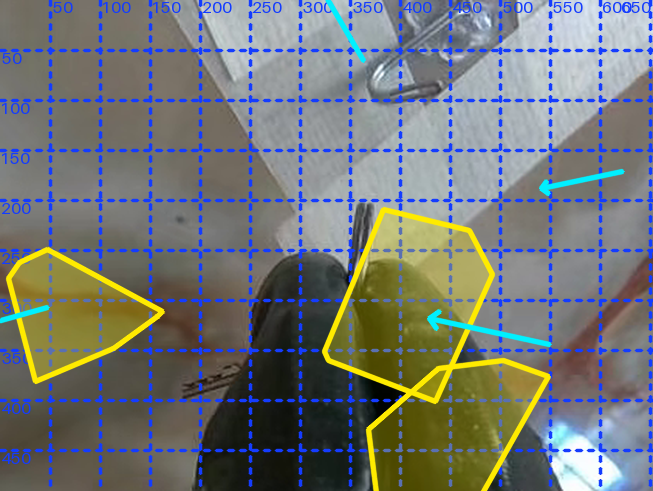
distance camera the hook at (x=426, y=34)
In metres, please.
0.122
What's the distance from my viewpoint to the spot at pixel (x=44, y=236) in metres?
0.108
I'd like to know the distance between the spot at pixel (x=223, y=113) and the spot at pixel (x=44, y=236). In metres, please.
0.039
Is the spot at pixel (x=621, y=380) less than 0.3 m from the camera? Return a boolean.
true
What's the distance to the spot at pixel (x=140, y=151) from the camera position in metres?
0.109
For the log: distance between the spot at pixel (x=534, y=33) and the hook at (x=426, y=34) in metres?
0.026
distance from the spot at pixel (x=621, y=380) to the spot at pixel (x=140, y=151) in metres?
0.183
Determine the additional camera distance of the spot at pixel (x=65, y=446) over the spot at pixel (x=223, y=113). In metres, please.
0.020
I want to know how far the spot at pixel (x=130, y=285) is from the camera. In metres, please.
0.121
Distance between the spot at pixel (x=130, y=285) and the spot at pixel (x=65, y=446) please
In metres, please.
0.042
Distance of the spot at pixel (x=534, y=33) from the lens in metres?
0.132
